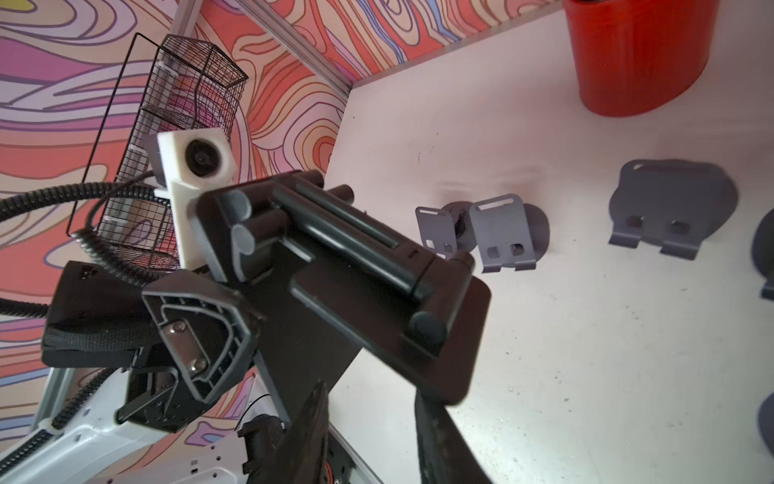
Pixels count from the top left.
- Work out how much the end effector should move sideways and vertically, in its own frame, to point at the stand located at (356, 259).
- left 0.8 centimeters; up 3.4 centimeters
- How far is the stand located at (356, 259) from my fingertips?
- 4.6 centimeters
